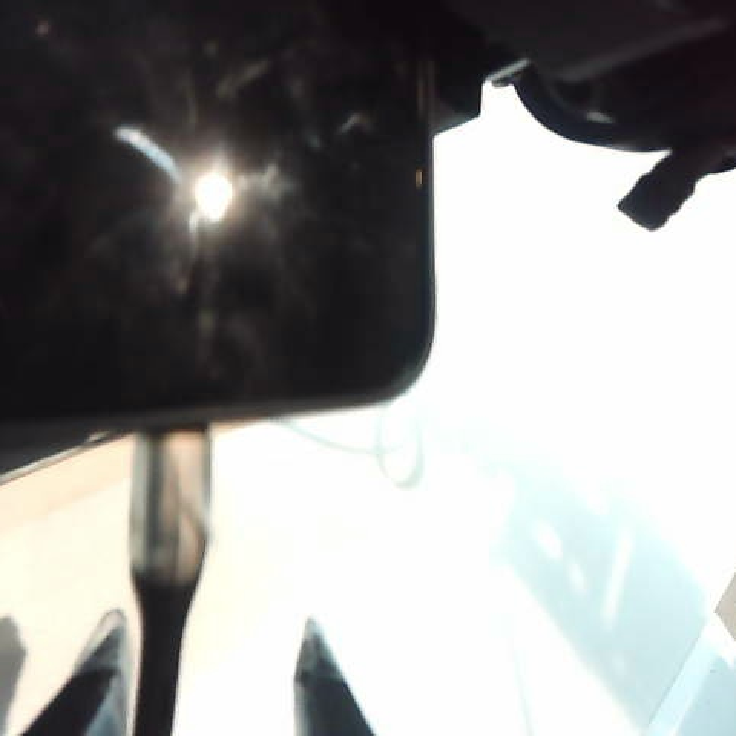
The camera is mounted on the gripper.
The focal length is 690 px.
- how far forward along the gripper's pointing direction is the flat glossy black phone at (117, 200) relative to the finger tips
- 12mm
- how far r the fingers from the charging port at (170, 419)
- 35mm
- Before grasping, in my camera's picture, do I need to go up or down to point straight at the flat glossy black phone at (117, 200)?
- up
